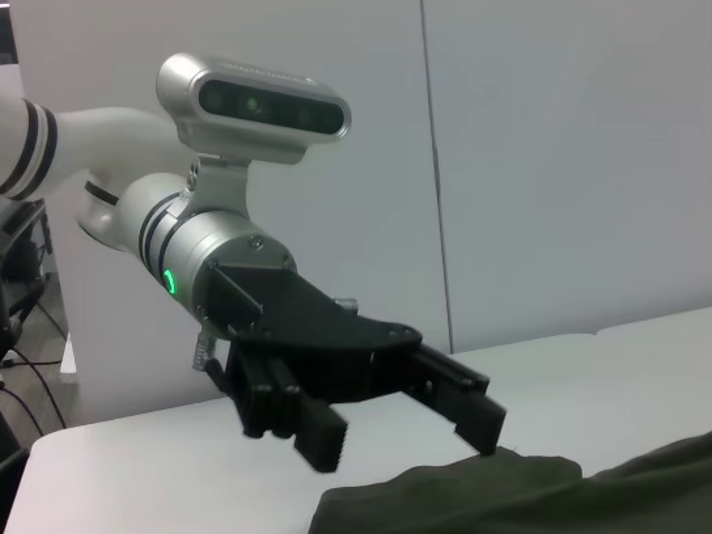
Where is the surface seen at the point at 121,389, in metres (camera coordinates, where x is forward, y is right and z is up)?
(0.832, -0.244, -0.127)

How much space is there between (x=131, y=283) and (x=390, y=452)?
34.1 centimetres

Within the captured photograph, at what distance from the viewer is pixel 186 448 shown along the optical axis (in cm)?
70.0

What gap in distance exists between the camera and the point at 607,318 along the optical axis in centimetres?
95.1

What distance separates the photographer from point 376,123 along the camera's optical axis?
33.03 inches

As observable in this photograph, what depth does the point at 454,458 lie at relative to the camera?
0.613m

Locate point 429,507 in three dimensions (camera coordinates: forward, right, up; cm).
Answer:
(53.5, 5.0, -16.2)

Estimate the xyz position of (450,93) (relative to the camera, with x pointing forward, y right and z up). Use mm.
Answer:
(853, 102, 187)

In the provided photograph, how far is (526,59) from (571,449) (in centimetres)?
45.4

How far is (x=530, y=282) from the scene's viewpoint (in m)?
0.916

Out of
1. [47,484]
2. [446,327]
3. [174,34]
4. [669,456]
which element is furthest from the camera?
[446,327]

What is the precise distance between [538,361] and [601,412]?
6.21 inches

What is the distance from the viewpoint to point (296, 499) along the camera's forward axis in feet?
1.897

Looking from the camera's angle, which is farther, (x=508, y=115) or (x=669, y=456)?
(x=508, y=115)

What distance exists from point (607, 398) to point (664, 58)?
0.436 meters

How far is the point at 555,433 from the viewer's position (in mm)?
638

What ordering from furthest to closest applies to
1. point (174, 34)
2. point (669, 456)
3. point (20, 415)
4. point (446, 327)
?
point (20, 415), point (446, 327), point (174, 34), point (669, 456)

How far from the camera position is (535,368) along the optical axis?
0.807 meters

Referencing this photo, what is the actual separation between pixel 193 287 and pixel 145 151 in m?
0.126

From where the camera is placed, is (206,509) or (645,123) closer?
(206,509)

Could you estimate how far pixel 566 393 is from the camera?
0.724 meters

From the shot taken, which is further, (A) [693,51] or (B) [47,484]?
(A) [693,51]

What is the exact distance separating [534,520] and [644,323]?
48.7cm
